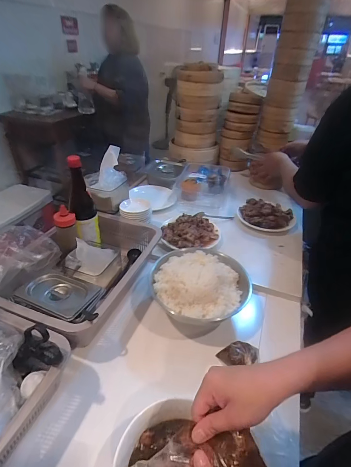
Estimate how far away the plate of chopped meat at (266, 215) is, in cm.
97.5
